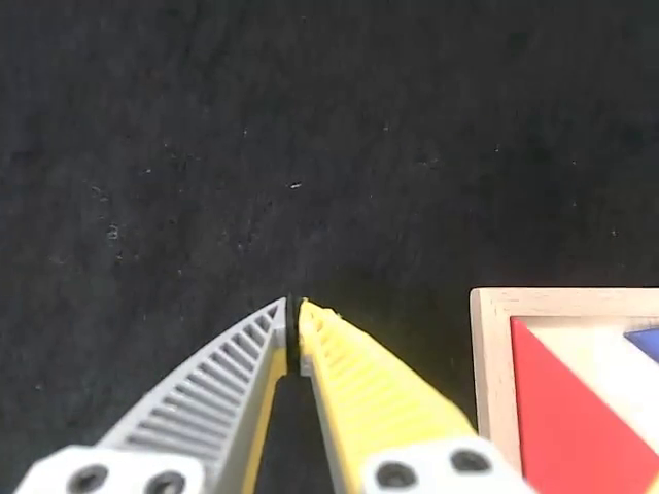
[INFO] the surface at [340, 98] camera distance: 182 millimeters
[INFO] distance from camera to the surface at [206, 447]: 80 millimeters
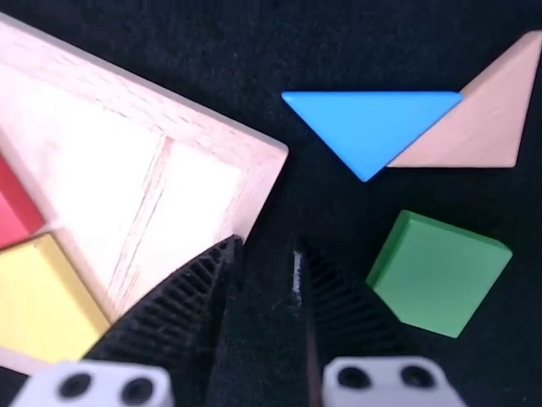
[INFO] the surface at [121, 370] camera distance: 75 millimeters
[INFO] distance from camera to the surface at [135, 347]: 84 millimeters
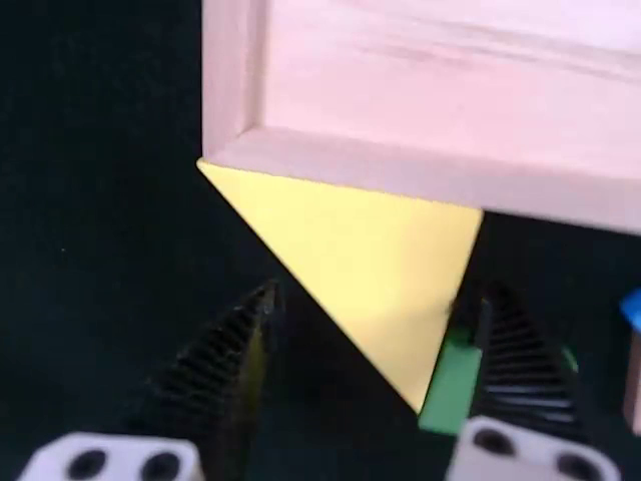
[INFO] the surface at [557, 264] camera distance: 130 millimeters
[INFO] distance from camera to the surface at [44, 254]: 147 millimeters
